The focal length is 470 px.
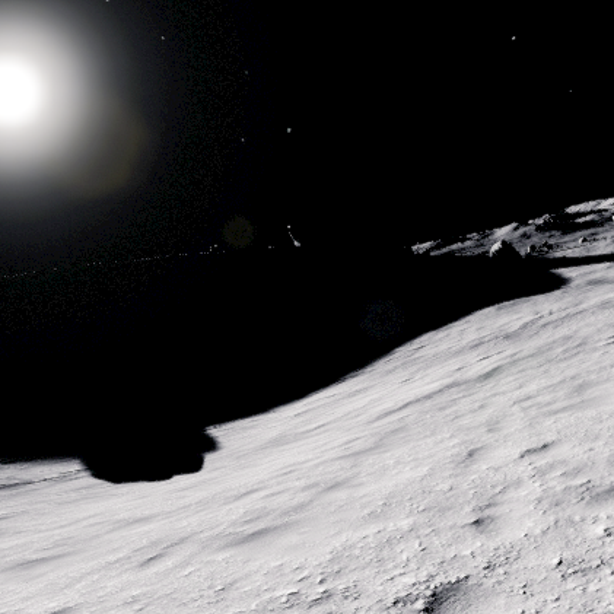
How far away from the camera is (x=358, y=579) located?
4182mm

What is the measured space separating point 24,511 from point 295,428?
8646mm

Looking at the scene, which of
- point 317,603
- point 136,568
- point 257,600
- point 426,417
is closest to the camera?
point 317,603

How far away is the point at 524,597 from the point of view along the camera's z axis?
3.31 meters

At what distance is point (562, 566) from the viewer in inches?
140

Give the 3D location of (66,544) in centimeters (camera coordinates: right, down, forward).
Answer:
(-418, 409, 839)

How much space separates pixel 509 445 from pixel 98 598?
570 cm

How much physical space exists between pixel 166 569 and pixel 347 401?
589 inches

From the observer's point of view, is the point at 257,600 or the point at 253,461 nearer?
the point at 257,600

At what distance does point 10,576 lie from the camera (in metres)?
7.14

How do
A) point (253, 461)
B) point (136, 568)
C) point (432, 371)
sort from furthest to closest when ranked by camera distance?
1. point (432, 371)
2. point (253, 461)
3. point (136, 568)

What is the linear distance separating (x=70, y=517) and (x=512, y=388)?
11.1m

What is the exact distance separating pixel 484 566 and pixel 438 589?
0.46 metres

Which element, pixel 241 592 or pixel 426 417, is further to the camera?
pixel 426 417

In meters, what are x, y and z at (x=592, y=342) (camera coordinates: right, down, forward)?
(8.84, 1.04, 14.72)

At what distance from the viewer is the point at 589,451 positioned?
5.78 metres

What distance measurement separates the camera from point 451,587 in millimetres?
3675

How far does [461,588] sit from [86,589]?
446 centimetres

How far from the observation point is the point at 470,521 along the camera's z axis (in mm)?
4814

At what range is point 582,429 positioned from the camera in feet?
22.3

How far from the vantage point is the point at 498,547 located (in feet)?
13.5

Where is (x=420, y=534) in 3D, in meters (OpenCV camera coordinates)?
(1.11, 2.22, 4.81)

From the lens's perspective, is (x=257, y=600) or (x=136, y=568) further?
(x=136, y=568)
